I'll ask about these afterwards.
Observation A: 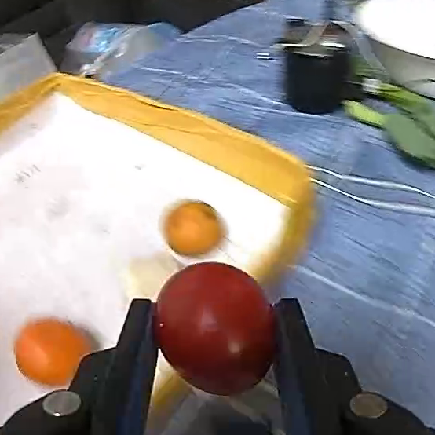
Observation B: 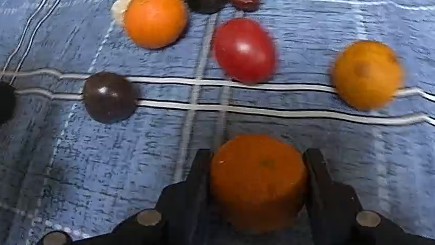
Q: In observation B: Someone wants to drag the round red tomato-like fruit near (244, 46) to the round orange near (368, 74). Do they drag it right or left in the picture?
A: right
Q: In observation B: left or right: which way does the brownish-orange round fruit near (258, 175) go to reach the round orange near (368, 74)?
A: right
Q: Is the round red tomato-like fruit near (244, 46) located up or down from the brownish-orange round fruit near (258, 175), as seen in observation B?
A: up
